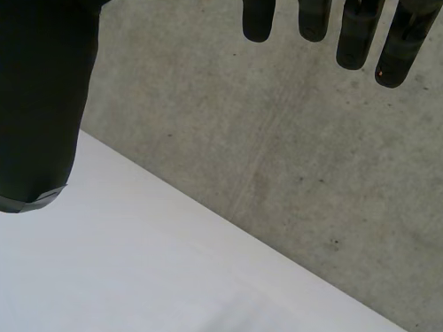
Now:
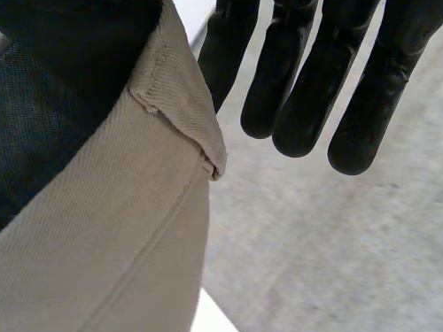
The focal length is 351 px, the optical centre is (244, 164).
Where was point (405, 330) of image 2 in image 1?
[389, 171]
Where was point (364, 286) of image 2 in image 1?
[345, 143]
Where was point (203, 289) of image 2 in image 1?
[186, 196]
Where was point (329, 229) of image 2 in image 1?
[300, 100]
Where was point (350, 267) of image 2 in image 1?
[328, 130]
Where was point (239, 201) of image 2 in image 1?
[202, 99]
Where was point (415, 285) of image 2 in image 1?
[392, 128]
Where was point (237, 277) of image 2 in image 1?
[219, 174]
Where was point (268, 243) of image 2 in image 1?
[242, 131]
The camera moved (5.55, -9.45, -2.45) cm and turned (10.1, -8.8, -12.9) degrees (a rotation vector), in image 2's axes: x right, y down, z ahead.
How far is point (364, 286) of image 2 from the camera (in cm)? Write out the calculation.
Same point in image 1: (345, 143)
Lens distortion: small
Corrected for the turn = (345, 143) rotated by (-10.1, 8.8, 12.9) degrees = (403, 236)
Shift in y = 236 − 286 = -50 px
Pixels from centre = 236 − 164 = 72 px
Depth = (focal length × move down − pixels from centre × move ahead) ÷ shift = (351 × (-9.45) − 72 × (-2.45)) ÷ (-50) = (-3316.95 − (-176.4)) ÷ (-50) = -3140.55 ÷ (-50) = 62.8 cm
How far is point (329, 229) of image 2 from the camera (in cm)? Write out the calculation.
Same point in image 1: (300, 100)
Lens distortion: small
Corrected for the turn = (300, 100) rotated by (-10.1, 8.8, 12.9) degrees = (362, 181)
Shift in y = 181 − 229 = -48 px
Pixels from centre = 181 − 164 = 17 px
Depth = (focal length × move down − pixels from centre × move ahead) ÷ shift = (351 × (-9.45) − 17 × (-2.45)) ÷ (-48) = (-3316.95 − (-41.65)) ÷ (-48) = -3275.3 ÷ (-48) = 68.2 cm
